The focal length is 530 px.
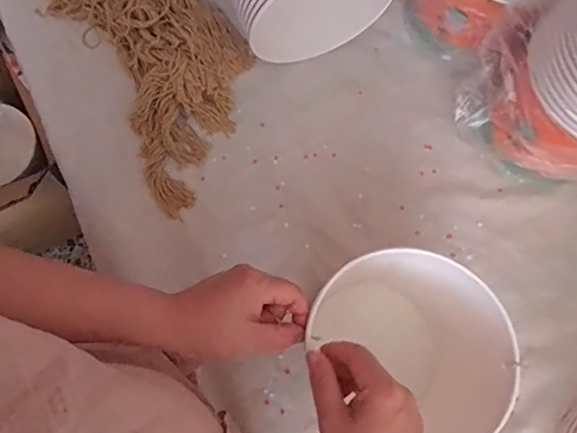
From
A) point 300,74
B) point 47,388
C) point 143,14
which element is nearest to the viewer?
point 47,388

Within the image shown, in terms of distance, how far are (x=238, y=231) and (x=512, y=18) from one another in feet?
1.114

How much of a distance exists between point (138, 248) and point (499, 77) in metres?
0.414

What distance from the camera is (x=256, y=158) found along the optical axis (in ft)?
1.958

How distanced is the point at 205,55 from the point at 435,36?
27.0 cm

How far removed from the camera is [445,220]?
0.611 m

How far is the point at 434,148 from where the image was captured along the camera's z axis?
62.7 cm

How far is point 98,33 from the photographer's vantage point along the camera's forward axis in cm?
61.2

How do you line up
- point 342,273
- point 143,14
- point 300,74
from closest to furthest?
point 342,273 < point 143,14 < point 300,74

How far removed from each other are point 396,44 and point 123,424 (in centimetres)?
54.7

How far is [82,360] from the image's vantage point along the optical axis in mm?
275

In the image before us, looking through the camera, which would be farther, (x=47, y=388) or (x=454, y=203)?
(x=454, y=203)

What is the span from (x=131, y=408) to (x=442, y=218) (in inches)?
16.98

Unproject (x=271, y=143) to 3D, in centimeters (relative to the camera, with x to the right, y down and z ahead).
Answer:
(-2.3, -8.5, 60.2)

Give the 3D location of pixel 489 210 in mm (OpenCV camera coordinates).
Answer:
(217, -9, 620)

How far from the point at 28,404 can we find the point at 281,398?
1.184ft

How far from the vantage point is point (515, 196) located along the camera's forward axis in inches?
24.67

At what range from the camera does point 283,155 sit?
600mm

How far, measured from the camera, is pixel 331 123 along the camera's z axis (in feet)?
2.035

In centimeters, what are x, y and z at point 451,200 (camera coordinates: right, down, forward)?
(17.7, -1.9, 61.7)

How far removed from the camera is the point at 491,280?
23.78 inches

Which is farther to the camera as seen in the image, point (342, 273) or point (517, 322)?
point (517, 322)
